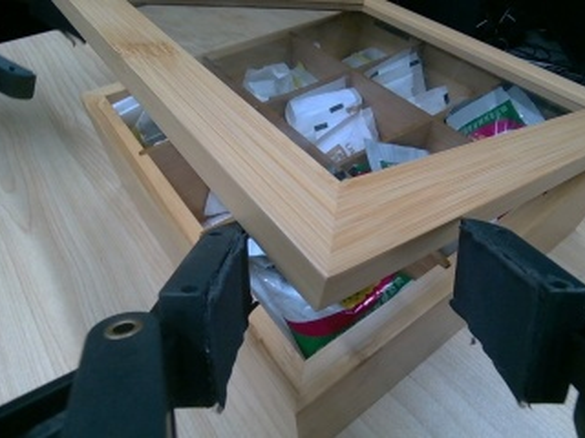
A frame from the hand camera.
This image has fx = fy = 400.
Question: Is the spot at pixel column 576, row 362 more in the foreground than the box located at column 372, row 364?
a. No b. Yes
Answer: b.

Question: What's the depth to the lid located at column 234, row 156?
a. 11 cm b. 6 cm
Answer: a.

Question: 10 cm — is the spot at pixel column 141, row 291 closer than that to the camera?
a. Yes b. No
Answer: b.

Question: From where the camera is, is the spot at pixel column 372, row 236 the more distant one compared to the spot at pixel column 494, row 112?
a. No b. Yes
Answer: a.

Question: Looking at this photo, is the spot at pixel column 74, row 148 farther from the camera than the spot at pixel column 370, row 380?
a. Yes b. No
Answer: a.

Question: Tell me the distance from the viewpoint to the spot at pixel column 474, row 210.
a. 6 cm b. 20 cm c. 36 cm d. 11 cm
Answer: d.

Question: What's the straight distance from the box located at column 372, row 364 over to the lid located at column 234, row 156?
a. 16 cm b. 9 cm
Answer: b.

